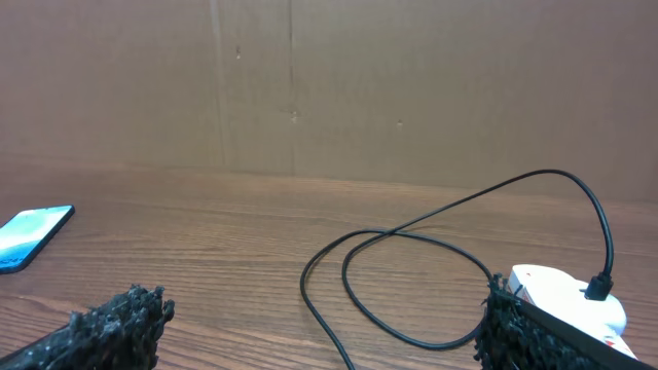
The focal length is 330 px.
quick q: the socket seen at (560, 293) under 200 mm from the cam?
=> no
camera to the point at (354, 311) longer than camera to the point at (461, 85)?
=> no
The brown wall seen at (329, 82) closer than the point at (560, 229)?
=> no
